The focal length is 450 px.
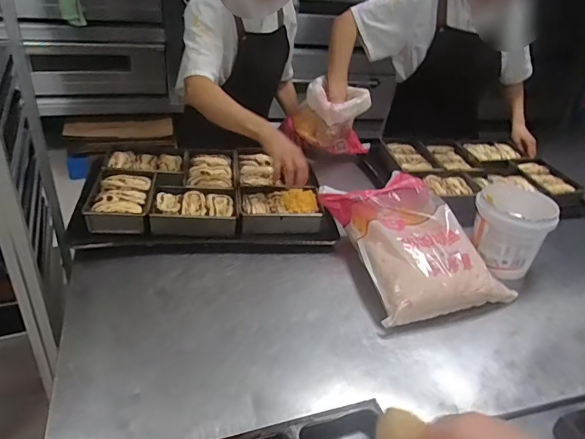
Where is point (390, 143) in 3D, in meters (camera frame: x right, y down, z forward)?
(0.291, -0.228, 1.352)

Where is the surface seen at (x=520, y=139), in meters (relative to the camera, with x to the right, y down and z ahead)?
(0.761, -0.266, 1.511)

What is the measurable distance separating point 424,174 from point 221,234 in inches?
24.12

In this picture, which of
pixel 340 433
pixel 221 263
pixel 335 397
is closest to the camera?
pixel 340 433

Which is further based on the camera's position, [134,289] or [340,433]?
[134,289]

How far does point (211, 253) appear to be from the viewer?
978 mm

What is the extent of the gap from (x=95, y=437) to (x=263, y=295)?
364 mm

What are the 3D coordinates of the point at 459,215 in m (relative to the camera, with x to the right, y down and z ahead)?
(0.440, -0.009, 1.195)

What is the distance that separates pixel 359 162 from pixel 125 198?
678 mm

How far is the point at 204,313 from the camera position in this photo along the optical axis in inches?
32.09

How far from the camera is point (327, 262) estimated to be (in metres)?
0.994

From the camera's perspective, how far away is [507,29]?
133.1 cm

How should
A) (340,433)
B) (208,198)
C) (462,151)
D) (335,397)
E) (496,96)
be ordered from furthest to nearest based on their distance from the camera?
(496,96)
(462,151)
(208,198)
(335,397)
(340,433)

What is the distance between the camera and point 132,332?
78.2 cm

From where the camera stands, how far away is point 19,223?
33.48 inches

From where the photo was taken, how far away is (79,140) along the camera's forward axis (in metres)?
2.598

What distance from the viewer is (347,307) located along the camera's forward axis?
0.883 meters

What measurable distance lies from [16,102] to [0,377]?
3.333ft

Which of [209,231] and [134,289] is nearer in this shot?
[134,289]

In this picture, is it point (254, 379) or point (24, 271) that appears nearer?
point (254, 379)

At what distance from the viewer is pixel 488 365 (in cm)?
81.3

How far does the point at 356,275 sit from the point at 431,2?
802mm

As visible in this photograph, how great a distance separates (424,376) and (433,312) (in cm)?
13.3
